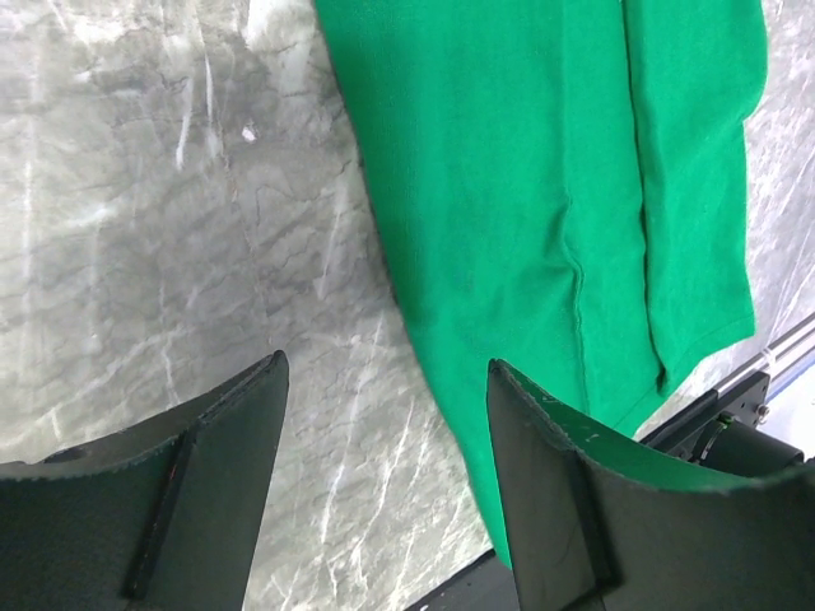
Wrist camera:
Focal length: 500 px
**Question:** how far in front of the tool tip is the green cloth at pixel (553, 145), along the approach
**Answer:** 11.1 cm.

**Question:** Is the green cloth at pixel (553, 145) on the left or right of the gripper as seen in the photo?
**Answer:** Right.

